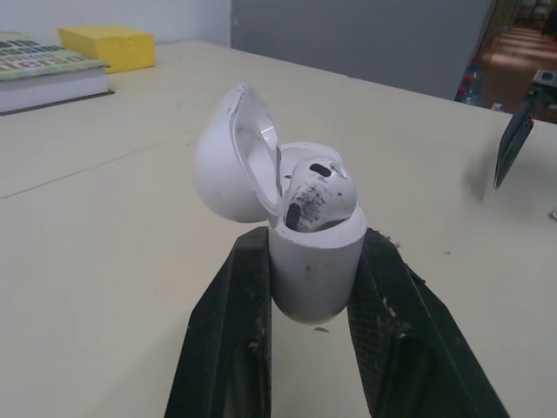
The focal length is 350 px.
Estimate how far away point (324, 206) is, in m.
0.065
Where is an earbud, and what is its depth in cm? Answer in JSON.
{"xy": [322, 198], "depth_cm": 6.5}
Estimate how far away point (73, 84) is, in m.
0.407
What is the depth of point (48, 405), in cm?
13.0
